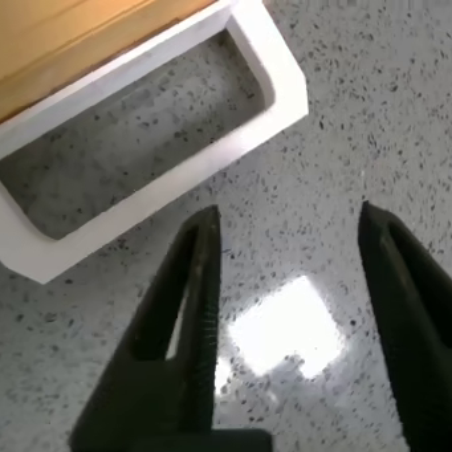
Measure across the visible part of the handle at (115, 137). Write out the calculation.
True span ≈ 5.5 cm
Endpoints: (82, 79), (156, 209)
Span in pixels = √((156 - 82)² + (209 - 79)²) = 150 px
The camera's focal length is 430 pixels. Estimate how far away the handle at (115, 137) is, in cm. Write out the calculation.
Depth = focal length × true span / span in pixels = 430 × 5.5 / 150 = 15.8 cm
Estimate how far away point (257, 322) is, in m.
0.232
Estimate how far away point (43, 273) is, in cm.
16.6
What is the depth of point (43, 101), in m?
0.151
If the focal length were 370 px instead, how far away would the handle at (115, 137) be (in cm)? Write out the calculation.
Depth = focal length × true span / span in pixels = 370 × 5.5 / 150 = 13.6 cm
